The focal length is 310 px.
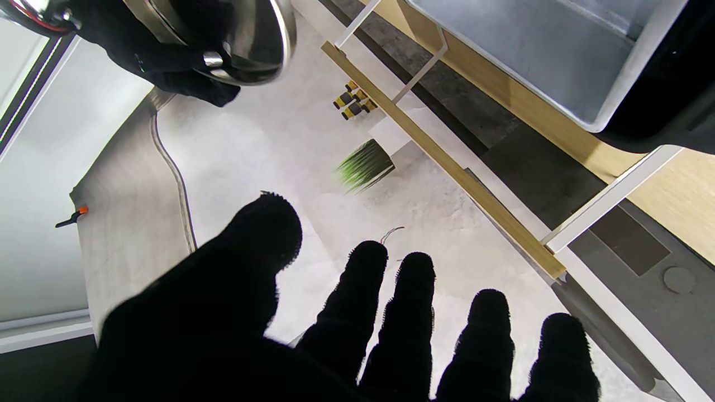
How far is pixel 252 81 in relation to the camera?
295 millimetres

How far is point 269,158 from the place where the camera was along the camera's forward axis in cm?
80.7

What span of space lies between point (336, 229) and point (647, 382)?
540 mm

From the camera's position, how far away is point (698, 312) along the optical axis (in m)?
0.400

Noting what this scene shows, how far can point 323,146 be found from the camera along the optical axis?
730 millimetres

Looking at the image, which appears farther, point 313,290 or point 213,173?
point 213,173

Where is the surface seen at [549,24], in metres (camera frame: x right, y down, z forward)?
(0.148, -0.145, 0.245)

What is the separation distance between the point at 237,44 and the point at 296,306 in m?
0.511

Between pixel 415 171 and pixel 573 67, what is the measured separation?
388 millimetres

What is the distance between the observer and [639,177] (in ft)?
0.875

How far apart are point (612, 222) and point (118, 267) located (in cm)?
134.4

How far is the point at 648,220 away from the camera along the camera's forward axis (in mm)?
441

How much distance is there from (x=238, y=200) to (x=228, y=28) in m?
0.582

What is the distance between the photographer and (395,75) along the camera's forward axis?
663mm

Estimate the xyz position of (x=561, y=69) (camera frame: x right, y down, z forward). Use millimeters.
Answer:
(147, -101, 228)

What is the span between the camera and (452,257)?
0.532 m

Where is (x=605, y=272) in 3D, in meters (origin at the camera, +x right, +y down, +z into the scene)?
(0.357, 0.103, 0.450)

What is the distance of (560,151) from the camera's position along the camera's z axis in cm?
50.0

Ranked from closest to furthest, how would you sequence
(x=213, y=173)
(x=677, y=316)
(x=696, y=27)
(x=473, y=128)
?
1. (x=696, y=27)
2. (x=677, y=316)
3. (x=473, y=128)
4. (x=213, y=173)

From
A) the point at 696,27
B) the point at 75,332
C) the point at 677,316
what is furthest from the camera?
the point at 75,332

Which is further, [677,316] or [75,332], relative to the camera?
[75,332]

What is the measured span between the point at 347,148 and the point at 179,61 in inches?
16.83
